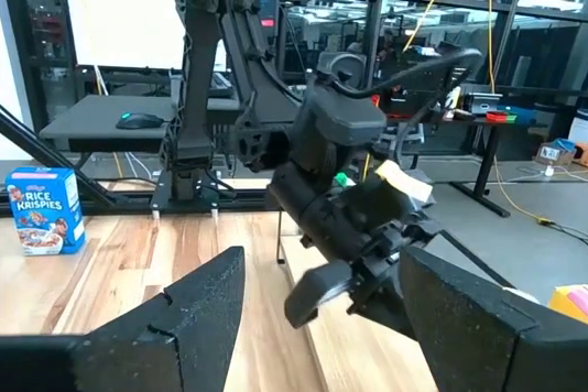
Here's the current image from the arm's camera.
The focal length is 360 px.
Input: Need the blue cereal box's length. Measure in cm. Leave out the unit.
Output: 13.0
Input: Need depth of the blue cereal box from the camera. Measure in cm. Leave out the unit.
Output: 49.0
